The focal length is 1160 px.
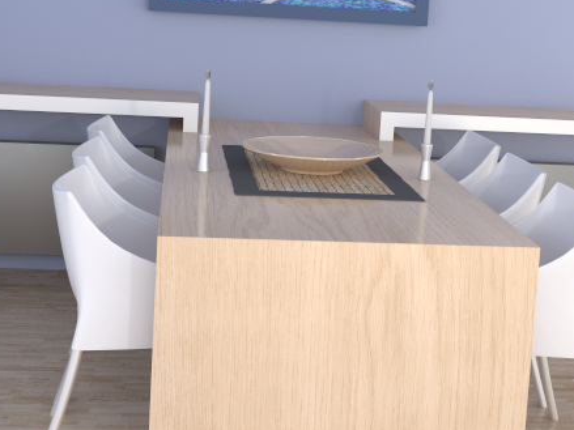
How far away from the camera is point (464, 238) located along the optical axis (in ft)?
10.2

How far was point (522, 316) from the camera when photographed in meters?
3.10

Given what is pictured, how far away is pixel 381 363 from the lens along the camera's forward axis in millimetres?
3091

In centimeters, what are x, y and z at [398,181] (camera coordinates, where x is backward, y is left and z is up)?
(-392, -38, 12)

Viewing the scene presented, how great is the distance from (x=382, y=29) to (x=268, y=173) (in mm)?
1564

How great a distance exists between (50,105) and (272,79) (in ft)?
3.43

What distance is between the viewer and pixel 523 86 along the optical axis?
17.6 ft

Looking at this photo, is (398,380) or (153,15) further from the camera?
(153,15)

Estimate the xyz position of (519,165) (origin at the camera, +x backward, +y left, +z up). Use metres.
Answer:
(-4.17, -0.84, 0.18)

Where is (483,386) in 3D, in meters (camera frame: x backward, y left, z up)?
(-3.13, -0.53, -0.46)

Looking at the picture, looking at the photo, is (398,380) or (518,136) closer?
(398,380)

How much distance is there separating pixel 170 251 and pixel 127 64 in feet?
7.76

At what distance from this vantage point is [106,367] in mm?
4119

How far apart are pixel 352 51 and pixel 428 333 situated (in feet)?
7.91

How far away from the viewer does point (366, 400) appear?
3.11m

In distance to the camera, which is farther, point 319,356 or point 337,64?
point 337,64

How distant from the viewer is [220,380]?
3.06 m

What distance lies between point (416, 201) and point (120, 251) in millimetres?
969

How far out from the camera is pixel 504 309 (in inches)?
122

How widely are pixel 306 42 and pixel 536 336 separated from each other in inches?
91.7

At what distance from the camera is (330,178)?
3.91 m
